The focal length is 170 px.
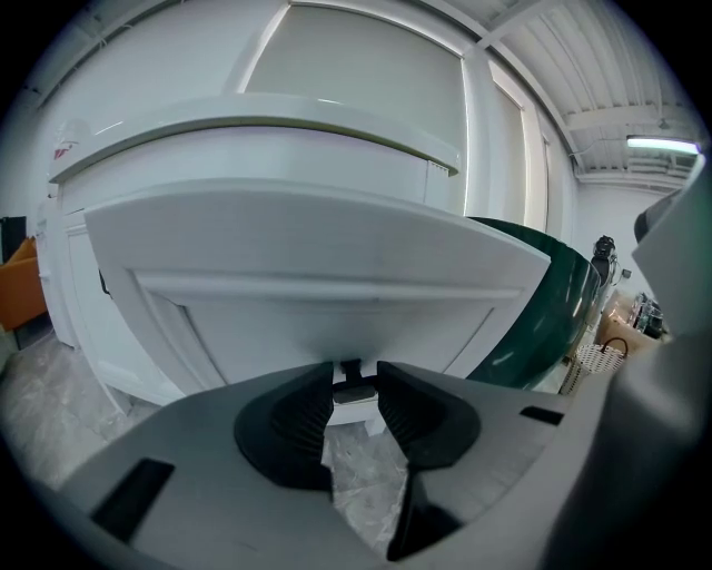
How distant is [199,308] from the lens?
0.066 metres

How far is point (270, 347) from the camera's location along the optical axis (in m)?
0.086

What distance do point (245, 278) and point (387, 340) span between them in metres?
0.082

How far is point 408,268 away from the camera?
78 mm

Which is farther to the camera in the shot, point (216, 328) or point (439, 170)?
point (439, 170)

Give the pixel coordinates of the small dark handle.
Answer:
(354, 393)

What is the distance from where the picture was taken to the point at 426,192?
26.0 centimetres

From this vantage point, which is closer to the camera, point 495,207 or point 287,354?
point 287,354

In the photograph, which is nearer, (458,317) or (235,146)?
(458,317)

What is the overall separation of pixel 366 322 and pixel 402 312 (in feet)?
0.067

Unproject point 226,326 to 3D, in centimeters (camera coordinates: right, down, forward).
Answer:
(-6.6, 2.2, 7.3)

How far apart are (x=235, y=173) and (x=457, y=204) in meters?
1.271

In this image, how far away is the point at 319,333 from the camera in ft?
0.284

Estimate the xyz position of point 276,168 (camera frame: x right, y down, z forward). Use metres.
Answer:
(-0.109, -0.162, 0.196)

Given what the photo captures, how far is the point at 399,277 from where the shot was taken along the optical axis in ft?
0.259

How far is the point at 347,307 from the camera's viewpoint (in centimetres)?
8.1

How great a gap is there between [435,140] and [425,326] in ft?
1.102

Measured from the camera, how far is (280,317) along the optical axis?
77 millimetres
